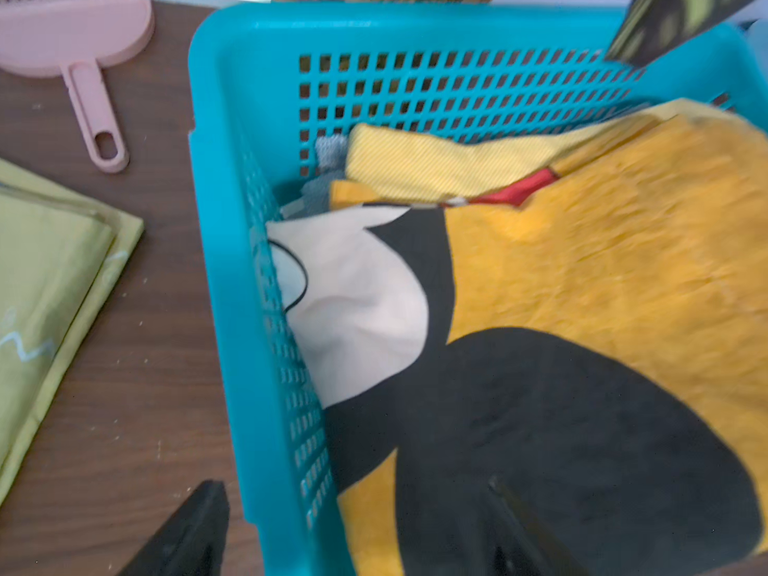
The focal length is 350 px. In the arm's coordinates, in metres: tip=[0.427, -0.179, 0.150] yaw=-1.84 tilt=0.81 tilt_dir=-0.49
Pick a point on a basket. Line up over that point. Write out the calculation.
Basket: pixel (467, 73)
Going straight down, the gripper lands at: (325, 445)
Error right in the image: about 0.077 m
Error up in the image: about 0.185 m
Image right, in the arm's axes = (cos(yaw), sin(yaw)) = (cos(-1.84), sin(-1.84)) = (-0.266, -0.964)
Image up, in the arm's axes = (-sin(yaw), cos(yaw)) = (0.964, -0.266)
Move = error right * image right + error up * image up = 0.077 * (-0.266, -0.964) + 0.185 * (0.964, -0.266) = (0.158, -0.123) m
New position = tip + move = (0.427, -0.179) + (0.158, -0.123) = (0.585, -0.302) m
Length of the move = sqrt(0.158^2 + (-0.123)^2) = 0.200 m
Lined up to begin with (within 0.02 m)? 0.200 >= 0.02, so no
